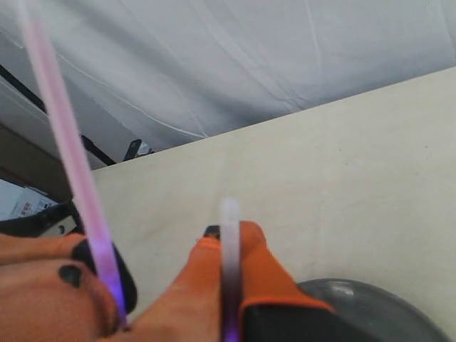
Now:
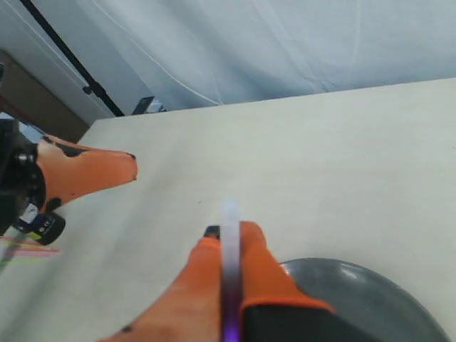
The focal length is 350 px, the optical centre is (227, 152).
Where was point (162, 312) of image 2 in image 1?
on the gripper
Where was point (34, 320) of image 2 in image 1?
out of view
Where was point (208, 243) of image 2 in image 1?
on the gripper
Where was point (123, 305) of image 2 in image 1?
out of view
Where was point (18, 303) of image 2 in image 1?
out of view
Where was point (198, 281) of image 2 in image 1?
on the gripper
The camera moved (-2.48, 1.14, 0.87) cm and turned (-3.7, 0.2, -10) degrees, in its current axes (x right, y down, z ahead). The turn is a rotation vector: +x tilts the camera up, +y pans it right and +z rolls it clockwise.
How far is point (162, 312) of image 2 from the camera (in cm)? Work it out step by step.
Same point in image 1: it moves with the camera, so can't triangulate
Depth by eye ≈ 6.8 cm
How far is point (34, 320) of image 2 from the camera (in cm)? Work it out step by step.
Same point in image 1: out of view, so can't triangulate
Depth by eye ≈ 46.4 cm
